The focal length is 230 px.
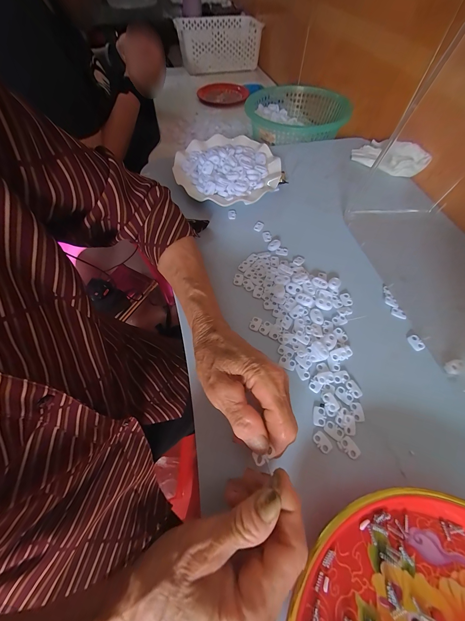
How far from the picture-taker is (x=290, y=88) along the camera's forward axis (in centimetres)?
62.8

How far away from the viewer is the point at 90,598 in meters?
0.156

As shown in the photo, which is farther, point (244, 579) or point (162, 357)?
point (162, 357)

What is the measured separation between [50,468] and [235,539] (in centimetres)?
22.2

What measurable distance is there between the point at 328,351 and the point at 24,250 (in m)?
0.308

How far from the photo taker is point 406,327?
0.291m

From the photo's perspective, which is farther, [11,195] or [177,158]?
[177,158]

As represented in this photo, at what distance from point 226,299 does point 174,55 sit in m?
1.203

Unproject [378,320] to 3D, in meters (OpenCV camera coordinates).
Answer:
(0.187, 0.013, 0.301)

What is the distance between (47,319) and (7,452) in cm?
11.7

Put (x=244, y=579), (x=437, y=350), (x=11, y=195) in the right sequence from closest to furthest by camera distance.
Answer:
(x=244, y=579), (x=11, y=195), (x=437, y=350)

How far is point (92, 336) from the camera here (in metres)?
0.276

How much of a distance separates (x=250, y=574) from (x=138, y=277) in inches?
38.84

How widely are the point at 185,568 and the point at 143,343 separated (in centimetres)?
32.4

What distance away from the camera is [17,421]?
0.207 m

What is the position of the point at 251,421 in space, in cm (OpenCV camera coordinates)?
(1.3, 7.9, 16.8)

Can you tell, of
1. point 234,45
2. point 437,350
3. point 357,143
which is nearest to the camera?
point 437,350

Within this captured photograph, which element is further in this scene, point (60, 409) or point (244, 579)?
point (60, 409)

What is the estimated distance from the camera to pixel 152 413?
37.5cm

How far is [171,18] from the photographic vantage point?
89.5 centimetres

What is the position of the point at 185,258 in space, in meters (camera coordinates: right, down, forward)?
(-0.055, -0.060, 0.272)

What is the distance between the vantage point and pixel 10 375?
0.187 meters

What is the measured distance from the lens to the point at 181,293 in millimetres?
261
